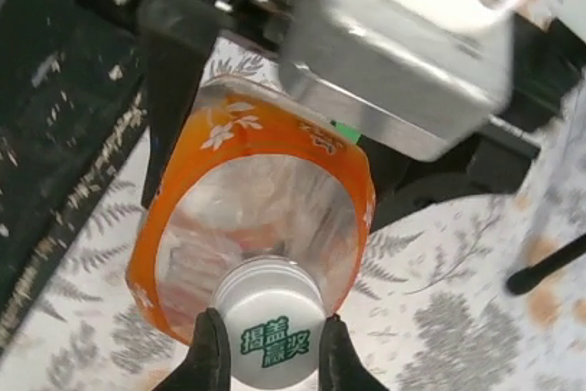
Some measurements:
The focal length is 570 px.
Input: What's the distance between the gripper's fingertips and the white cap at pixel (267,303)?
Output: About 1.2 centimetres from the white cap at pixel (267,303).
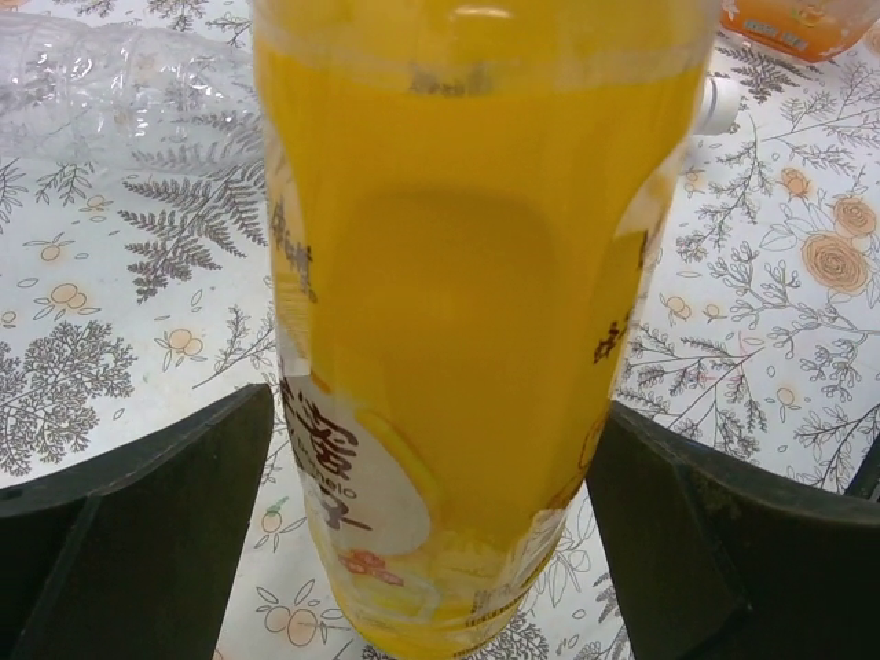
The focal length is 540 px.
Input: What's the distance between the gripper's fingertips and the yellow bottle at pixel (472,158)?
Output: About 10.7 centimetres from the yellow bottle at pixel (472,158).
